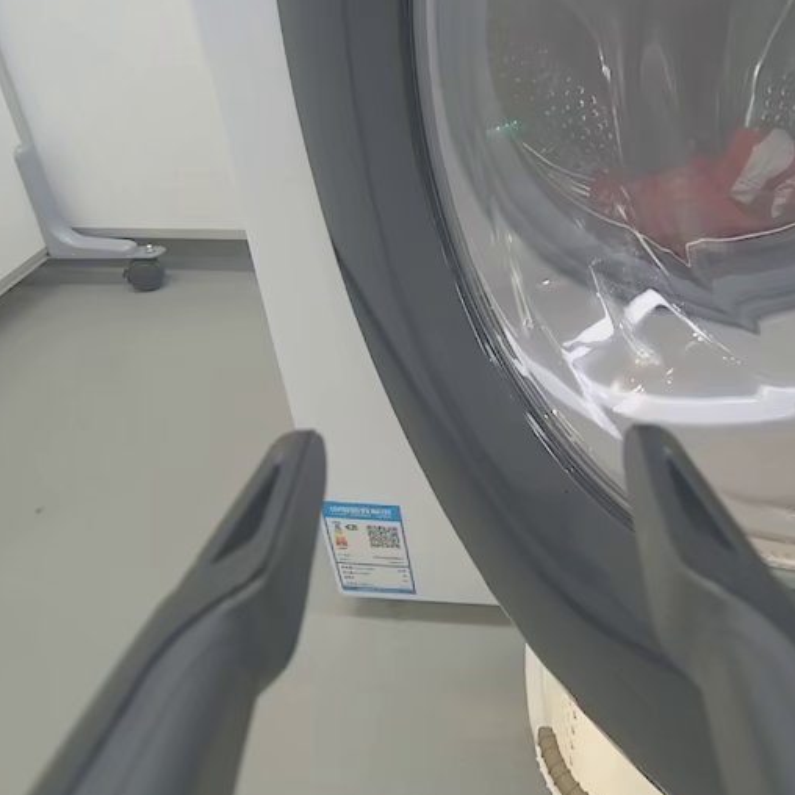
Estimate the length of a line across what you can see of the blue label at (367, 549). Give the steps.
Real span ≈ 6.1 cm
Opposite edges: (331, 556), (407, 542)
Apparent span = √((407 − 331)² + (556 − 542)²) = 77 px
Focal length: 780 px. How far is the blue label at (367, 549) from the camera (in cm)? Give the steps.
Distance from the camera = focal length × real span / apparent span = 780 × 6.1 / 77 = 61.8 cm
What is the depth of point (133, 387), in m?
0.89
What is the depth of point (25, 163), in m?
1.05
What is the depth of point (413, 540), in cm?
56.3
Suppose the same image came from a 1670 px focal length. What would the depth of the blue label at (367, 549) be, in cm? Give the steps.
Distance from the camera = focal length × real span / apparent span = 1670 × 6.1 / 77 = 132.3 cm
